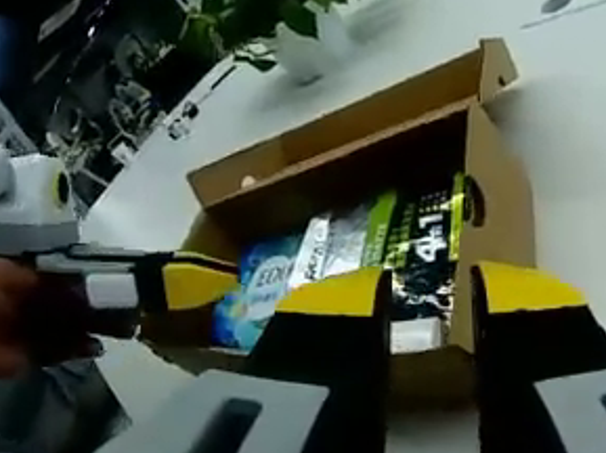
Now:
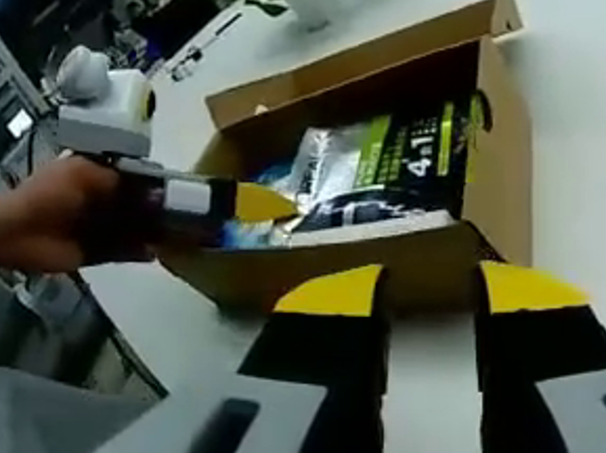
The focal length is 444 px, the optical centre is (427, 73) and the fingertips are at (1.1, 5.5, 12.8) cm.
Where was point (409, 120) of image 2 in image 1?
[417, 195]
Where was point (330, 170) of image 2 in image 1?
[335, 256]
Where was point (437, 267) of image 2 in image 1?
[435, 377]
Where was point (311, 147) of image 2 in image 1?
[316, 231]
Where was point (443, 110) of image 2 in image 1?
[452, 181]
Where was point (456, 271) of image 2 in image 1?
[452, 381]
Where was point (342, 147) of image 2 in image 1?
[347, 230]
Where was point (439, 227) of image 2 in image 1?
[423, 347]
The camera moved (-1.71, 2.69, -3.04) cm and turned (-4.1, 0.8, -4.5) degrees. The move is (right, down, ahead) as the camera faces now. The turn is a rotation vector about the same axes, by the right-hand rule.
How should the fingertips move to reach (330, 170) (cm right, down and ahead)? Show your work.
In image 1: (335, 256)
Lens distortion: too large to triangulate
Depth: about 32.6 cm
Right of the camera: about -7.4 cm
Down from the camera: about 7.4 cm
Offset = (right, down, depth) - fingertips = (-7.4, 7.4, 32.6) - (1.1, 5.5, 12.8) = (-8.5, 1.9, 19.8) cm
Between the fingers? no
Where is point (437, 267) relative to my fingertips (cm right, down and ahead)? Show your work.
In image 1: (435, 377)
Lens distortion: too large to triangulate
Depth: about 21.2 cm
Right of the camera: about 0.5 cm
Down from the camera: about 9.9 cm
Offset = (right, down, depth) - fingertips = (0.5, 9.9, 21.2) - (1.1, 5.5, 12.8) = (-0.6, 4.4, 8.4) cm
Between the fingers? no
